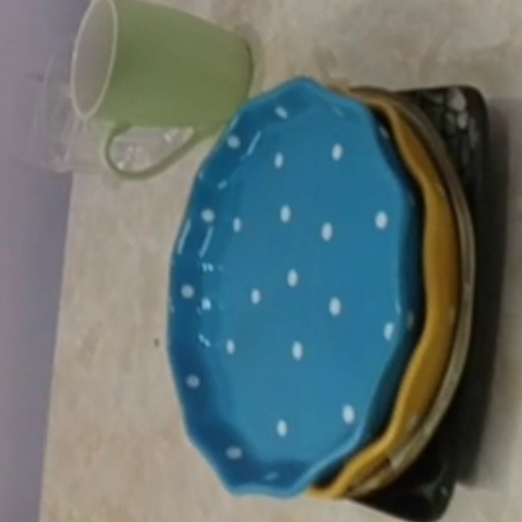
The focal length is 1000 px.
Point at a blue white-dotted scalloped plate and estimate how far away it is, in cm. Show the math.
Position in the image: (295, 260)
Edges: (288, 496), (302, 80)
Size in pixels = √((302 - 288)² + (496 - 80)²) = 416 px
Physical size ≈ 18.9 cm
Distance from the camera = focal length · physical size / size in pixels = 1000 · 18.9 / 416 = 45.4 cm
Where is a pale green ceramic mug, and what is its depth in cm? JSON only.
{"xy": [150, 67], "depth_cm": 61.7}
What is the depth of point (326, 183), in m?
0.46
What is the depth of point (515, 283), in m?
0.41
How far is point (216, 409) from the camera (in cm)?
50.9
